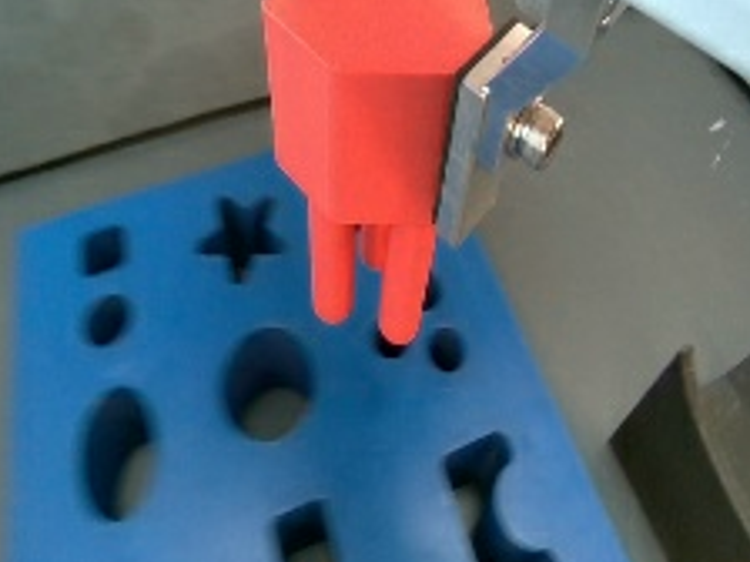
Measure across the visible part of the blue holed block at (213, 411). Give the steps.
Real span: about 23.6 cm
Edges: (15, 411), (557, 411)
Span in the image = 557 - 15 = 542 px
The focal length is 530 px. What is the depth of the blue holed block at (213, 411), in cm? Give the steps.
Distance from the camera = focal length * real span / span in the image = 530 * 23.6 / 542 = 23.1 cm
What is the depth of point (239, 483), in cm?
21.3
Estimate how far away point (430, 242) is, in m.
0.162
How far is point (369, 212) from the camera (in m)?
0.145
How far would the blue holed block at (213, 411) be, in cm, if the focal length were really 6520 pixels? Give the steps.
Distance from the camera = focal length * real span / span in the image = 6520 * 23.6 / 542 = 283.9 cm
